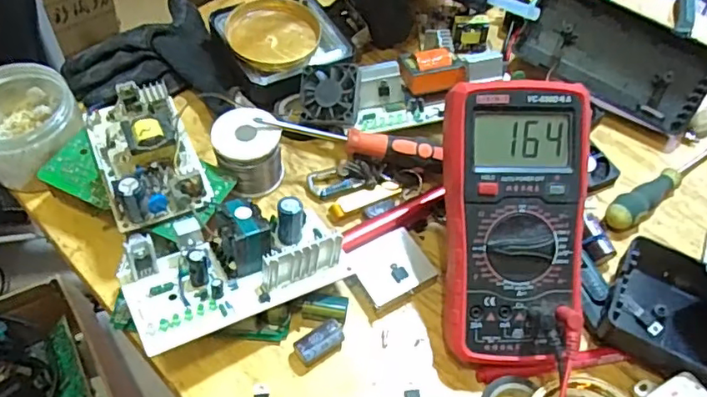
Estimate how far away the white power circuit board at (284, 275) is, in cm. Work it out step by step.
Edge pixels: (132, 322), (342, 237)
Physical size ~ 15.2 cm
Size in the image = sqrt((342 - 132)**2 + (322 - 237)**2) = 227 px
Focal length ~ 580 px
Distance = focal length * physical size / size in the image = 580 * 15.2 / 227 = 38.8 cm
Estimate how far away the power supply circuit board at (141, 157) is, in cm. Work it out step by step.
Edge pixels: (123, 83), (168, 219)
Physical size ~ 10.8 cm
Size in the image = sqrt((168 - 123)**2 + (219 - 83)**2) = 143 px
Distance = focal length * physical size / size in the image = 580 * 10.8 / 143 = 43.8 cm
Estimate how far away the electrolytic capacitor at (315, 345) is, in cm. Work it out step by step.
Edge pixels: (297, 356), (342, 327)
Physical size ~ 3.7 cm
Size in the image = sqrt((342 - 297)**2 + (356 - 327)**2) = 54 px
Distance = focal length * physical size / size in the image = 580 * 3.7 / 54 = 39.7 cm
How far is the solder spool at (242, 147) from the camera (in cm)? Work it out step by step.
Edge pixels: (246, 107), (246, 197)
Physical size ~ 7.3 cm
Size in the image = 197 - 107 = 90 px
Distance = focal length * physical size / size in the image = 580 * 7.3 / 90 = 47.0 cm
